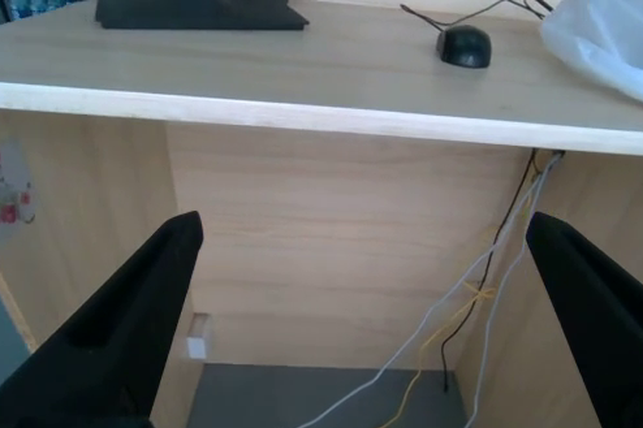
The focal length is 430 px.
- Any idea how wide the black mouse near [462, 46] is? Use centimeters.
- roughly 5.6 cm
